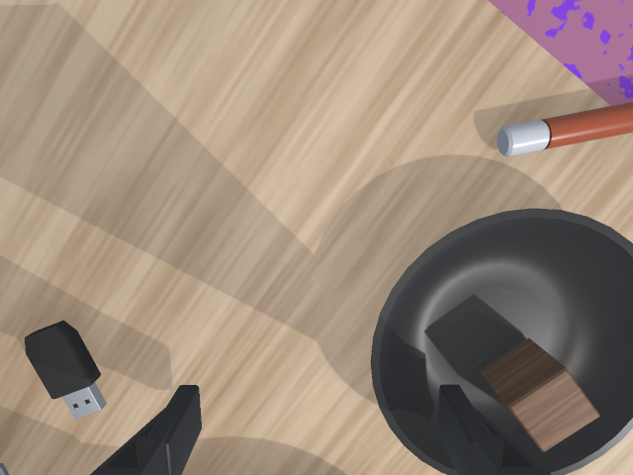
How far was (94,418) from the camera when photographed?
16.1cm

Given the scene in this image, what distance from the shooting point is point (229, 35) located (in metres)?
0.133

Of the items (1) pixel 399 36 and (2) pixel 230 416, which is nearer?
(1) pixel 399 36

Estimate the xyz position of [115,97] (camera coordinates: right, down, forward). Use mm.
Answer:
(-73, -51, 137)

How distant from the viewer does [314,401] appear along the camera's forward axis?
16.1 cm

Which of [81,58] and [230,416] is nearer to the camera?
[81,58]

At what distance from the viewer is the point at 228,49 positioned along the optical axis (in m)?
0.134

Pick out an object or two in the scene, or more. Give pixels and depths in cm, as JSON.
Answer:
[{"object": "USB stick", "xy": [65, 367], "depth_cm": 14.8}, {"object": "bowl", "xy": [497, 309], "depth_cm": 14.9}, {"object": "block", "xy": [540, 394], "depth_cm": 12.9}]

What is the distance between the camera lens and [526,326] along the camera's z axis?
0.495 feet

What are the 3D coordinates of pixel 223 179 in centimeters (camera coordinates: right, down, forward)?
(-3.5, -2.2, 14.3)

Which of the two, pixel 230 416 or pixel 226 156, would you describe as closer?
pixel 226 156

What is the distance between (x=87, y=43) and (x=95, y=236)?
6.9 cm

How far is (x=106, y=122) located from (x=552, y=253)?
0.172m

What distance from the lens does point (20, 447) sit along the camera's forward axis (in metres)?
0.164

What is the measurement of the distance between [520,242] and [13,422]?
219mm

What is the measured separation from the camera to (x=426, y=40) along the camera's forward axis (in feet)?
0.441

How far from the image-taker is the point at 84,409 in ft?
0.503
